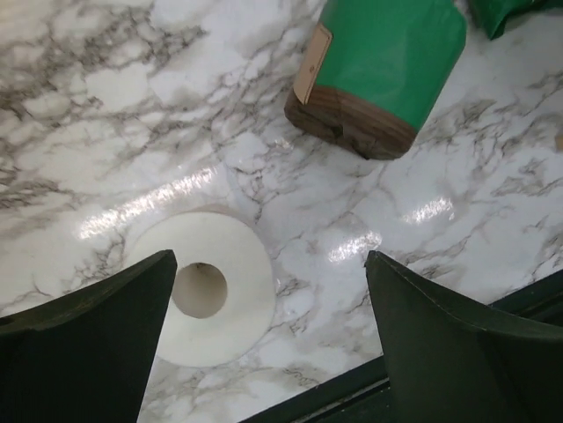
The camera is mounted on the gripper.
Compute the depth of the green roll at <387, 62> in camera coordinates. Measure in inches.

About 9.8 in from the camera.

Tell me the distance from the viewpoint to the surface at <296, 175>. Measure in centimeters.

I'd say 35.0 cm.

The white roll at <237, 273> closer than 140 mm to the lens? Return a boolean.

False

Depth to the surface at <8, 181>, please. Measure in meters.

I'd say 0.319 m.

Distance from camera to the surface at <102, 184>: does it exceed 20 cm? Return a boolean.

True

